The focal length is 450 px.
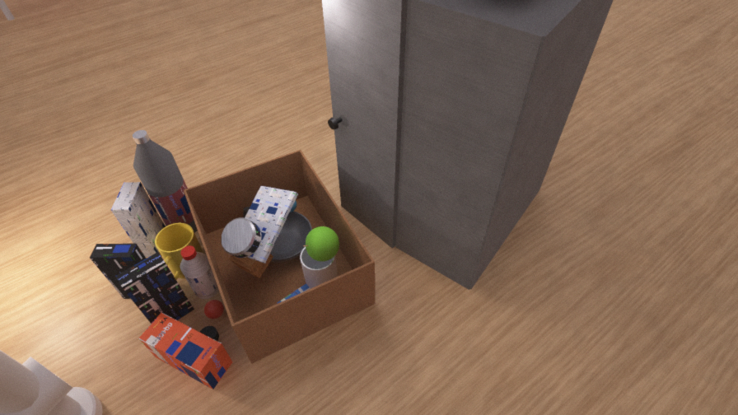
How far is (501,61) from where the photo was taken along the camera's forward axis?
2.121 feet

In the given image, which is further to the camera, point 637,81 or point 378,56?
point 637,81

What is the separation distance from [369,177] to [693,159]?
1.03 m

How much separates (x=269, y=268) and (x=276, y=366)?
25.2cm

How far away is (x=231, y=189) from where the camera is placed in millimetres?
1124

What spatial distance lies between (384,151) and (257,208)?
13.32 inches

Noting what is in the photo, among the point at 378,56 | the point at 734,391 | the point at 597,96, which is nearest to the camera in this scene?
the point at 378,56

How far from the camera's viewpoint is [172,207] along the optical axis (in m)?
1.10

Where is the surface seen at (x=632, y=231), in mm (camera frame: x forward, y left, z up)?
(1170, -690, -64)

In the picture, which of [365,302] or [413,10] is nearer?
[413,10]

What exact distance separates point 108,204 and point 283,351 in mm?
705

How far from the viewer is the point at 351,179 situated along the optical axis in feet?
3.64

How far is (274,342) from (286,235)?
12.36 inches

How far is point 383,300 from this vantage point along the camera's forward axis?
104.6 centimetres

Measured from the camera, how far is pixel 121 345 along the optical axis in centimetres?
98.3

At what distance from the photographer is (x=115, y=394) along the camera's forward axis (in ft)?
2.99

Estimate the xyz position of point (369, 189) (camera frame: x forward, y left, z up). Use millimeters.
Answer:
(1068, -1, 42)

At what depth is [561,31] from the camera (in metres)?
0.65

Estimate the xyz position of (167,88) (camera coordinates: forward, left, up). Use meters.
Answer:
(1.650, 0.744, 0.440)

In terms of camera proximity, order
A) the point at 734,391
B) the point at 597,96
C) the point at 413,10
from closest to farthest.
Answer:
the point at 413,10 → the point at 734,391 → the point at 597,96

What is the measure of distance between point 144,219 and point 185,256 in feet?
0.67

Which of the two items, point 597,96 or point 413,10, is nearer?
point 413,10

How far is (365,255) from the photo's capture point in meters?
0.94
